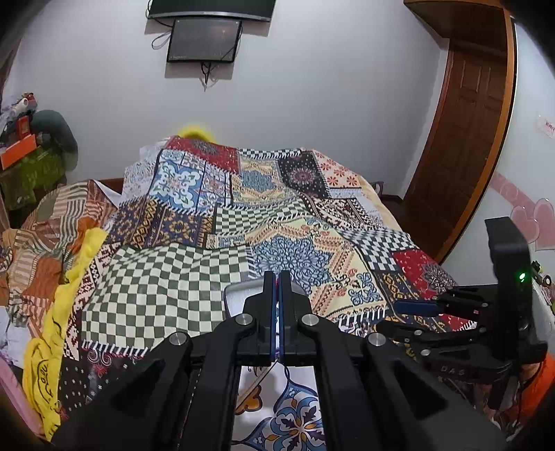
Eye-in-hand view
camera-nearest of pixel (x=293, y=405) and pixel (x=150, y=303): pixel (x=293, y=405)
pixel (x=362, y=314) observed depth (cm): 23.0
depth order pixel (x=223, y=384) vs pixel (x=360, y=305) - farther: pixel (x=360, y=305)
